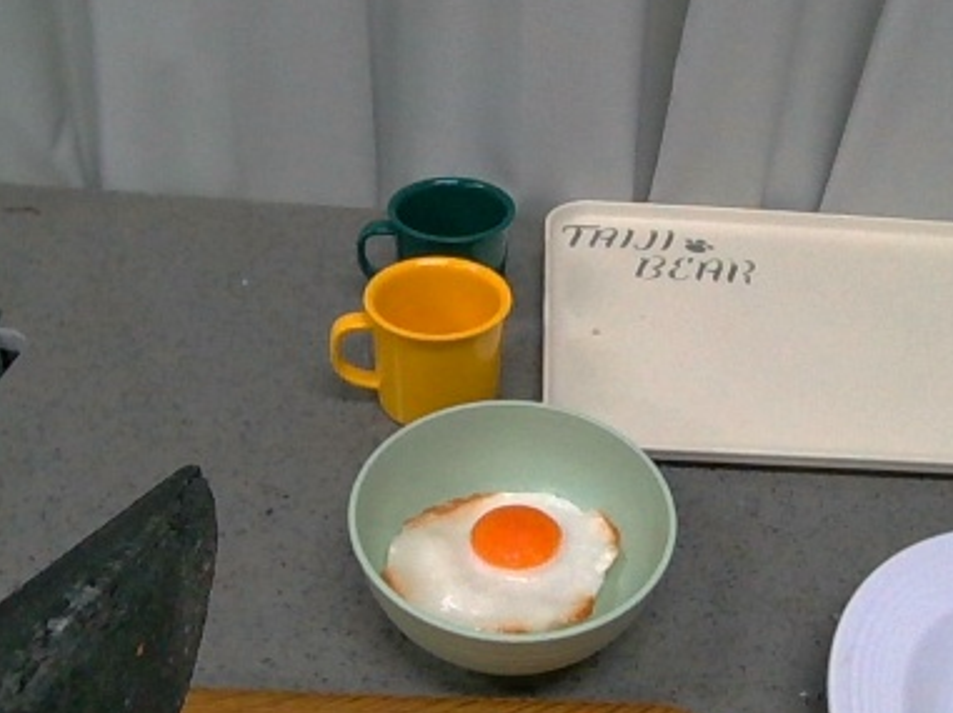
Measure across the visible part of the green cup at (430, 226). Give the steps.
Real size ≈ 8.8 cm
Endpoints: (363, 228), (508, 225)
Size in pixels = √((508 − 363)² + (228 − 225)²) = 145 px
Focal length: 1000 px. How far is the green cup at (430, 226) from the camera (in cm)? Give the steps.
Depth = focal length × real size / size in pixels = 1000 × 8.8 / 145 = 60.7 cm
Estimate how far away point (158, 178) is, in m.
0.748
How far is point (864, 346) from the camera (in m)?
0.628
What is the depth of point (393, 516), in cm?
44.0
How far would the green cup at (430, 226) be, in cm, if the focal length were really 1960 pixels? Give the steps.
Depth = focal length × real size / size in pixels = 1960 × 8.8 / 145 = 119.0 cm
